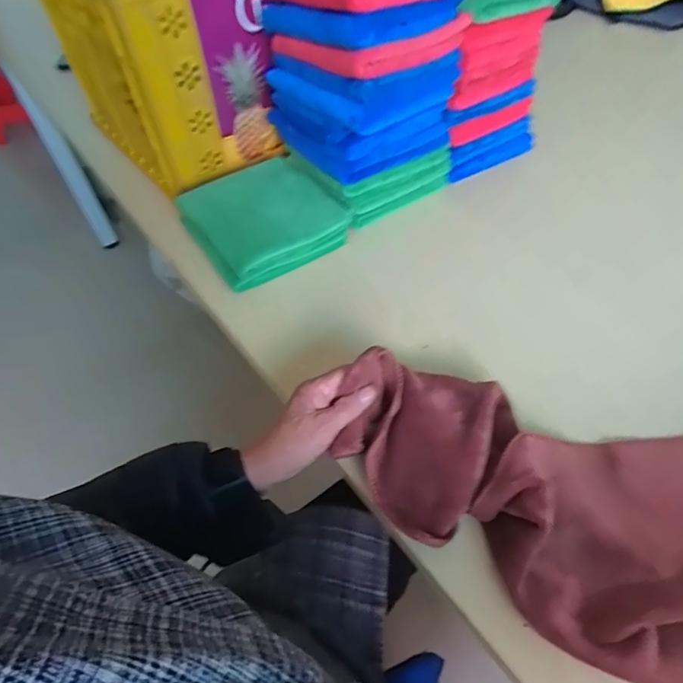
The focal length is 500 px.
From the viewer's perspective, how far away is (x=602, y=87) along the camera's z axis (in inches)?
47.45

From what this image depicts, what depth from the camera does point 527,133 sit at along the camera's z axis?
0.815 m

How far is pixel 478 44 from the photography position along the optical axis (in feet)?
2.125

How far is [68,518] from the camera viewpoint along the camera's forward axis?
0.248 meters

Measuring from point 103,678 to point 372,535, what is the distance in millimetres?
452

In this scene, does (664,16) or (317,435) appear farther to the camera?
(664,16)

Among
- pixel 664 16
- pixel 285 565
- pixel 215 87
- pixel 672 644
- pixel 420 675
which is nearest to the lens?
pixel 672 644

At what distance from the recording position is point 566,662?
359 mm

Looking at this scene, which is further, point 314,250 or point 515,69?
point 515,69

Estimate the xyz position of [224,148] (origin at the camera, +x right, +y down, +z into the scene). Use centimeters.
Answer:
(-18.1, -29.7, 77.5)

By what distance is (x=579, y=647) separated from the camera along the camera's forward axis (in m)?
0.362

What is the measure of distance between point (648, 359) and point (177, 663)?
0.645 metres

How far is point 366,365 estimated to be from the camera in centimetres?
43.8

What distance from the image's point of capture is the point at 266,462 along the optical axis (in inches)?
17.03

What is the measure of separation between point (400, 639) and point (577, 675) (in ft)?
2.299

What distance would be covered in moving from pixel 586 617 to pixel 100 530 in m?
0.341

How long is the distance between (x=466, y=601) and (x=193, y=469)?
9.65 inches

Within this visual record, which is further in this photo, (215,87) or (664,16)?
(664,16)

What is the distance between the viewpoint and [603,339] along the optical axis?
2.085 feet

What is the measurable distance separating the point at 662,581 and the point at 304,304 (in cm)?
64.0

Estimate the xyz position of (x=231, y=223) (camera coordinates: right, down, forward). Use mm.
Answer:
(-139, -150, 636)

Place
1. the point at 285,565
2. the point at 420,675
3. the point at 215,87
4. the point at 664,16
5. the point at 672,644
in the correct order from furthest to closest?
the point at 664,16, the point at 215,87, the point at 420,675, the point at 285,565, the point at 672,644

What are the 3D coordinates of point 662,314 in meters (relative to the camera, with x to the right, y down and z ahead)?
(0.403, -0.034, 0.630)
